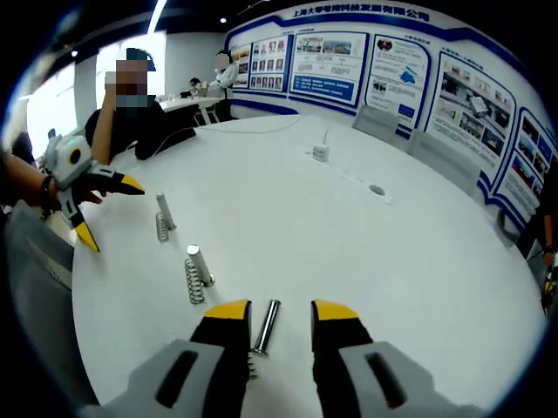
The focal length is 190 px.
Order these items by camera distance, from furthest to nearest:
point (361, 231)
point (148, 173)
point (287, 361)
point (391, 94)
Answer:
point (391, 94) → point (148, 173) → point (361, 231) → point (287, 361)

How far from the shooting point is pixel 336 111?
204.6cm

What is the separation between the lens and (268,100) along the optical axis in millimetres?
2862

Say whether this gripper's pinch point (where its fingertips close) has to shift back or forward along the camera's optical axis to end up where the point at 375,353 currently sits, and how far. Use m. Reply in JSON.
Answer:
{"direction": "back", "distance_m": 0.077}

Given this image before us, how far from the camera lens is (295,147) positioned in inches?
20.04

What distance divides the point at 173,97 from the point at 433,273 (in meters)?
3.596

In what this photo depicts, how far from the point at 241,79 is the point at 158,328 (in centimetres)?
435.7

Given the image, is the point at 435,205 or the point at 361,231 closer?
the point at 361,231

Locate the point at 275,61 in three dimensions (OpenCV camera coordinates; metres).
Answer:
(-0.109, -2.574, 2.289)

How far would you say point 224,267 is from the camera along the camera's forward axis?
198 mm

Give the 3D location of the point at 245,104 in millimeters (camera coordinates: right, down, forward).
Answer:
(-799, -2387, 3397)

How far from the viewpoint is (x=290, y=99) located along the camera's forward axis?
98.05 inches

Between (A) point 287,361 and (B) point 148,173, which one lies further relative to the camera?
(B) point 148,173

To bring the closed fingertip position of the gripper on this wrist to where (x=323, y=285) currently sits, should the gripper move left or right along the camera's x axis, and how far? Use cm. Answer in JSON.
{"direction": "right", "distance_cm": 4.3}

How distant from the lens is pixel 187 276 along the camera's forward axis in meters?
0.179

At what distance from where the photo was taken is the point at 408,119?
1.399 meters

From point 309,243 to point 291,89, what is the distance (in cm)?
291.5

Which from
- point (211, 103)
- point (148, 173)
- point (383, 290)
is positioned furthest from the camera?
point (211, 103)

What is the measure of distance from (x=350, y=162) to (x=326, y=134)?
26.1 centimetres

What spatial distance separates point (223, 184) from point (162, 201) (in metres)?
0.142

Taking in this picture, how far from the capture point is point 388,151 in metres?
0.669

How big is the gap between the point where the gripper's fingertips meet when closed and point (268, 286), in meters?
0.066

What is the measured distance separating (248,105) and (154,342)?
4060 mm

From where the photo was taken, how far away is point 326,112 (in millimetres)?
2159

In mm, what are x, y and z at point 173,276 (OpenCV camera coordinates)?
(-126, 72, 176)

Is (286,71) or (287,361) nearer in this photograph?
(287,361)

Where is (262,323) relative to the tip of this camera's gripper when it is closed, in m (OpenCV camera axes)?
(-0.022, 0.039, 0.023)
